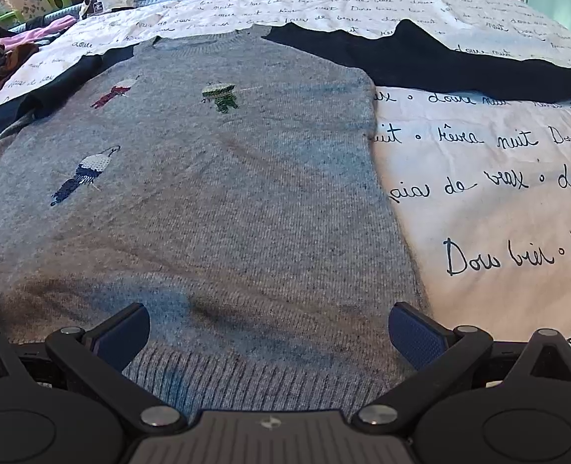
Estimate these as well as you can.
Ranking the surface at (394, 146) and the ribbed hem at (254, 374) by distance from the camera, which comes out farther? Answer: the surface at (394, 146)
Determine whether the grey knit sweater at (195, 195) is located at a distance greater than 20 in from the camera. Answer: no
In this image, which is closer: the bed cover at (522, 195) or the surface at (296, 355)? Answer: the surface at (296, 355)
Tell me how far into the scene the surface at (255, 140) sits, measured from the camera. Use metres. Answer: 0.289 m
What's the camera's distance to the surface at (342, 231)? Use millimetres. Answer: 220 mm
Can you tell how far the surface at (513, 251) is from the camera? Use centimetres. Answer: 19.9 cm
